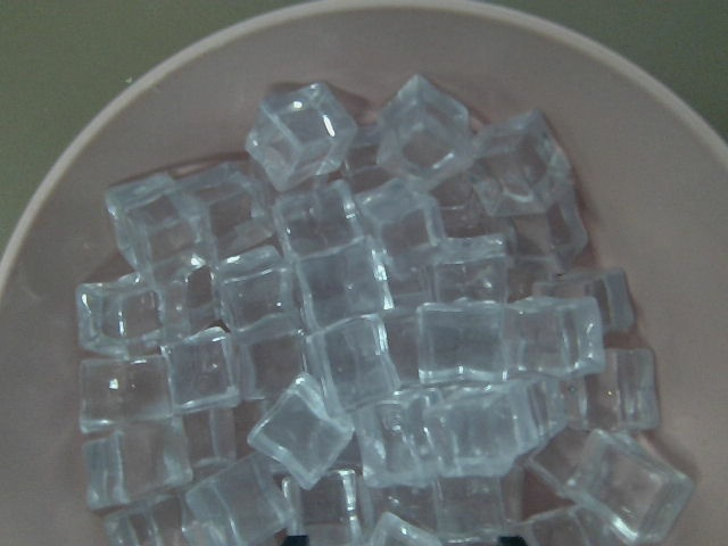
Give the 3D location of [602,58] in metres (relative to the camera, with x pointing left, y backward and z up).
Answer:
(-0.055, -0.121, 0.050)

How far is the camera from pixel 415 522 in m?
0.16

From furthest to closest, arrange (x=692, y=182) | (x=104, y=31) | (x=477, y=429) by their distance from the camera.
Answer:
(x=104, y=31), (x=477, y=429), (x=692, y=182)

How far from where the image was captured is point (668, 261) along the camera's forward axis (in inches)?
5.85

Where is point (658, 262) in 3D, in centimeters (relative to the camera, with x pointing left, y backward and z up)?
(-8.4, -15.2, 0.4)

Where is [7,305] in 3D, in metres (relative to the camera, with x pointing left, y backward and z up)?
(0.090, -0.133, -0.007)

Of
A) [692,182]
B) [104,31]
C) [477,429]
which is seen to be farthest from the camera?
[104,31]

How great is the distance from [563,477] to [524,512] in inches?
0.62

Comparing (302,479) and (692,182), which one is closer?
(692,182)

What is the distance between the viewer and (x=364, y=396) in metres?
0.16

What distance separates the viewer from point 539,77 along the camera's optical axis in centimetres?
13.4

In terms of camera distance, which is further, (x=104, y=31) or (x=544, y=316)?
(x=104, y=31)

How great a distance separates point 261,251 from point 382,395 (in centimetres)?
5.7

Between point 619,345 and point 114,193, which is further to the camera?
point 619,345

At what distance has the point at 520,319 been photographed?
157 millimetres

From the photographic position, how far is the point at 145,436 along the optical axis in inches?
6.08

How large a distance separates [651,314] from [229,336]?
12.9 cm

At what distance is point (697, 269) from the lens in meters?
0.14

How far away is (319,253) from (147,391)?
0.212ft

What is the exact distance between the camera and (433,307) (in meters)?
0.16

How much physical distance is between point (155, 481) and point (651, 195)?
0.531 feet

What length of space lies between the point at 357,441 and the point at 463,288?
0.06m

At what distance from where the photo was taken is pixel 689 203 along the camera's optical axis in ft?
0.44
